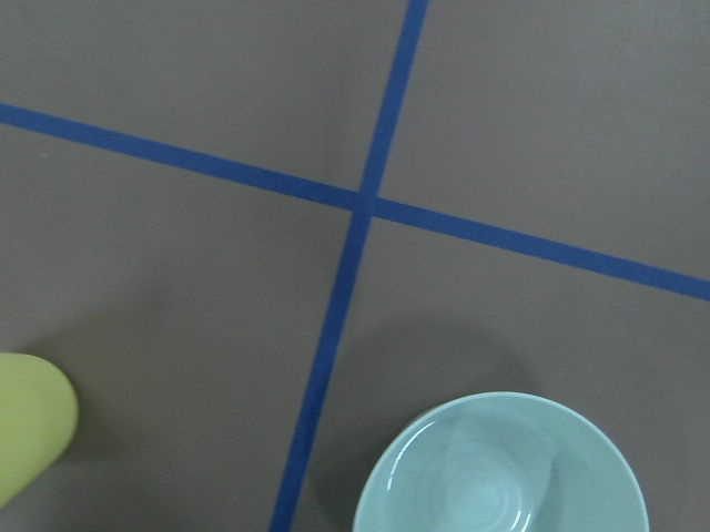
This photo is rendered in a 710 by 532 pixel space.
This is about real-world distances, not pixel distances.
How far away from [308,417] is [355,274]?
73 millimetres

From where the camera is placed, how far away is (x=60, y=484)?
24.5cm

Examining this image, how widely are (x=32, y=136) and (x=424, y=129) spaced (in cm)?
19.4

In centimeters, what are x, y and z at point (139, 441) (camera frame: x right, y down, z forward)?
(-10.4, 8.3, 24.8)

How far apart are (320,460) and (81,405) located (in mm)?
118

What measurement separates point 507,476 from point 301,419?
10.2cm

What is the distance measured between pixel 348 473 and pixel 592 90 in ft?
0.746

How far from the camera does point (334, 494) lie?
0.249 meters

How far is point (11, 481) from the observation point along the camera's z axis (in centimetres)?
17.5

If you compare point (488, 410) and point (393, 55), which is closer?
point (488, 410)

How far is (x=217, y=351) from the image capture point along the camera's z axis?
0.251 m

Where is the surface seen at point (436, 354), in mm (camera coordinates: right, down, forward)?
(40, 42, 253)

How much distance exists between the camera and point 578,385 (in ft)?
0.833

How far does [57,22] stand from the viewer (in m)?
0.258

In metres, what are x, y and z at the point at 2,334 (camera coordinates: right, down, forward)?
(-0.171, 0.032, 0.249)

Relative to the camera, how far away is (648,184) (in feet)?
0.852

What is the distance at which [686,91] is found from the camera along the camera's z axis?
263 mm

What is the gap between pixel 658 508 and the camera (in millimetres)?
251

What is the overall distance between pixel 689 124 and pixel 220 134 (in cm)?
23.8
